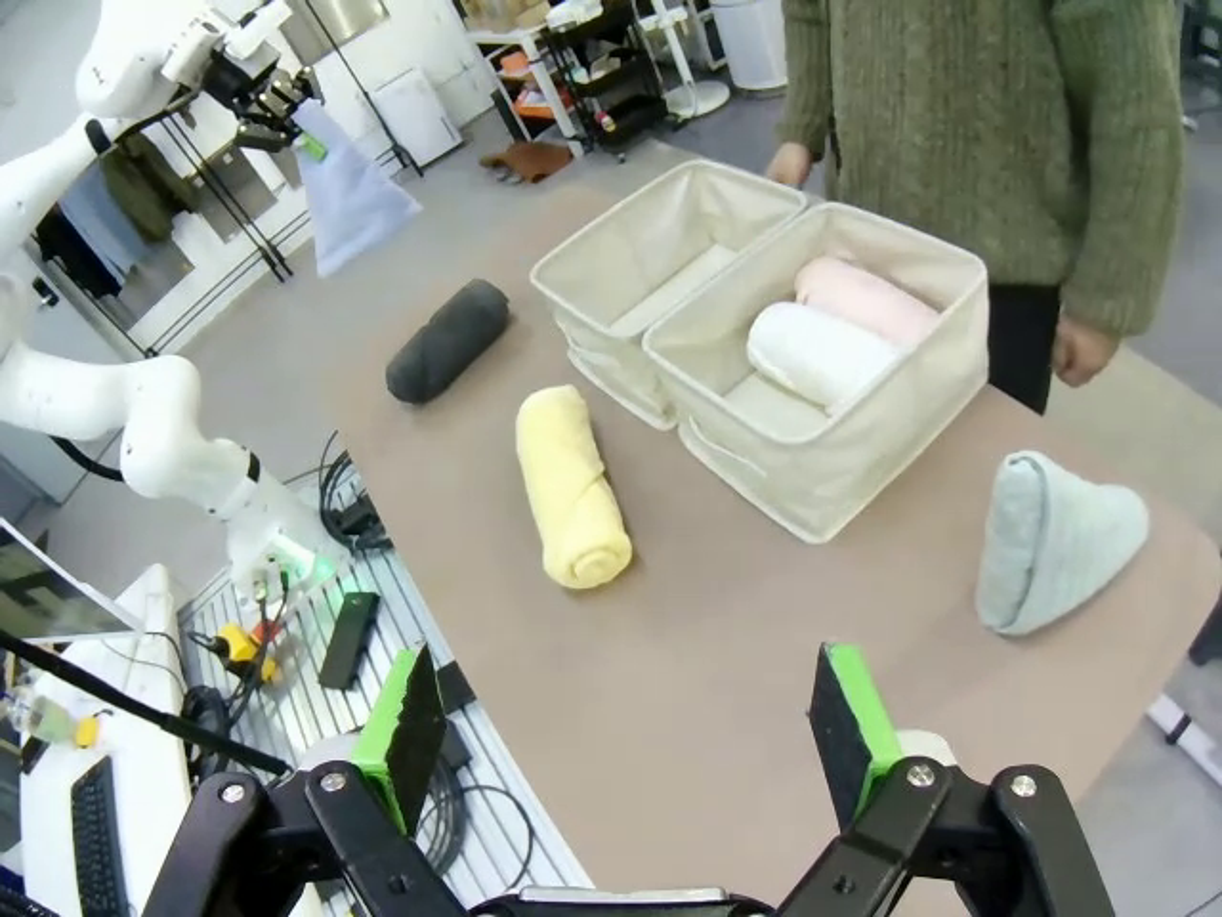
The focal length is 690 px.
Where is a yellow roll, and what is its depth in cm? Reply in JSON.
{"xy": [587, 549], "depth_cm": 62.6}
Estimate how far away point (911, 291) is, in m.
0.663
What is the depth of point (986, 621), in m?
0.506
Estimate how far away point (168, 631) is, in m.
1.033
